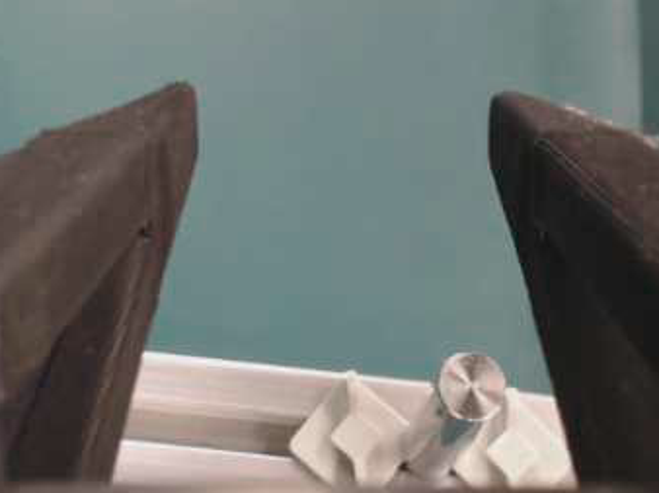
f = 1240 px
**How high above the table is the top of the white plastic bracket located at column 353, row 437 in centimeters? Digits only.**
3.6

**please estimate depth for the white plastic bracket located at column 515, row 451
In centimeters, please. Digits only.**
25.4

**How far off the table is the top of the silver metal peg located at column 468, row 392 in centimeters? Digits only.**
8.1

